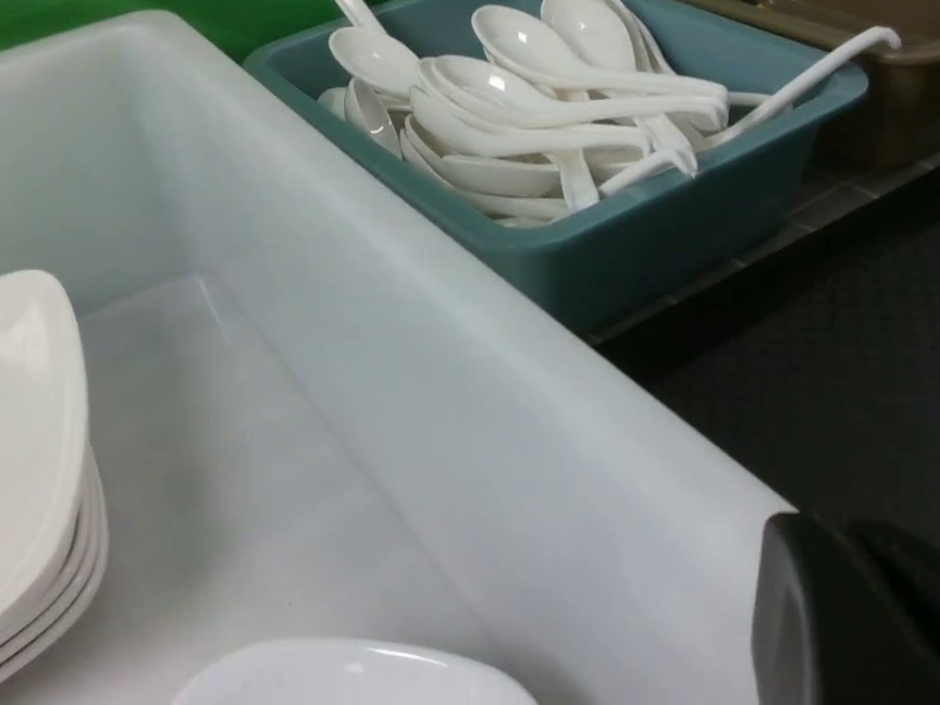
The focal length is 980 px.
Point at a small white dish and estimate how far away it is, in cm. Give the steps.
Position in the image: (308, 670)
Edge pixels: (202, 671), (499, 671)
Size in pixels = 499 - 202 = 297 px
Actual size ≈ 9.1 cm
Depth = focal length * actual size / size in pixels = 980 * 9.1 / 297 = 30.0 cm
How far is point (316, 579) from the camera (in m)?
0.392
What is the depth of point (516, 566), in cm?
31.2
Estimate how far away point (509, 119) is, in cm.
52.2
